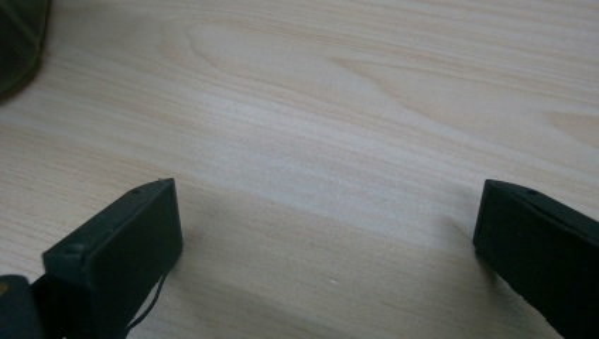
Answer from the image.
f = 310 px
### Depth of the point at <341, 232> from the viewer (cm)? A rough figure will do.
roughly 10 centimetres

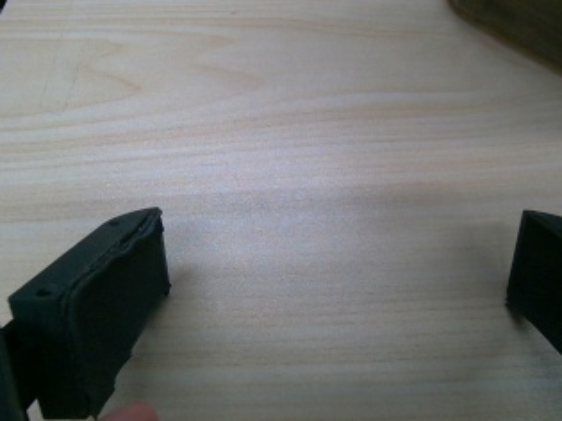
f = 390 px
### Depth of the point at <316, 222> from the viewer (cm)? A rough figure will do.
roughly 11 centimetres

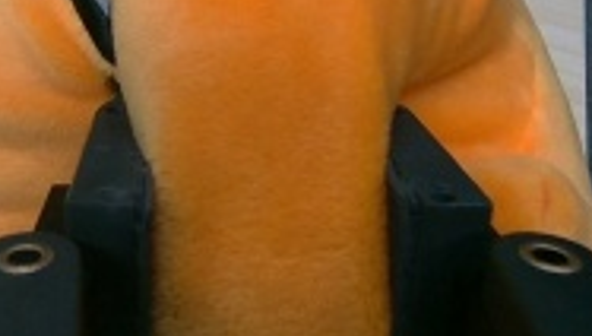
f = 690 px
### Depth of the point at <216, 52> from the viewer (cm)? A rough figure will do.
roughly 8 centimetres

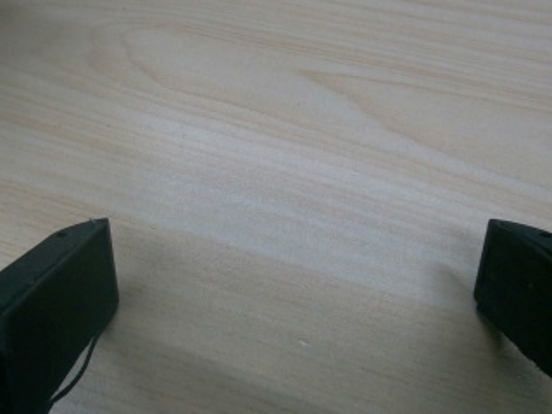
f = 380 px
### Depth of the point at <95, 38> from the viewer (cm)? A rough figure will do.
roughly 14 centimetres

